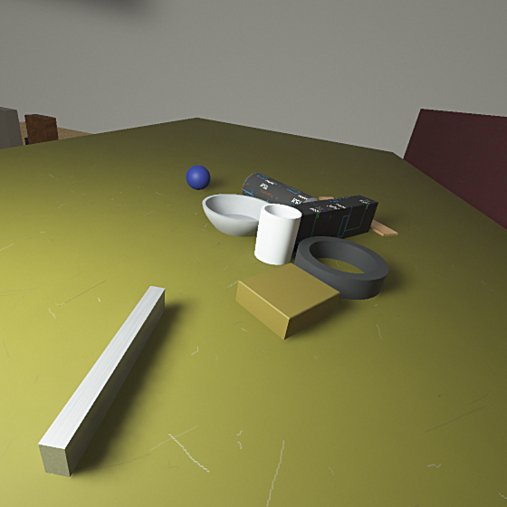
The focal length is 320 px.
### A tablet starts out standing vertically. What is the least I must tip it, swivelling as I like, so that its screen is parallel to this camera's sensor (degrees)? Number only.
27

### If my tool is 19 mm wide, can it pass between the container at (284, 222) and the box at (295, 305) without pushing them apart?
Yes

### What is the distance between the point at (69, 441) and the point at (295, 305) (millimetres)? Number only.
173

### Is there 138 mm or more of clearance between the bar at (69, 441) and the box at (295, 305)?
No

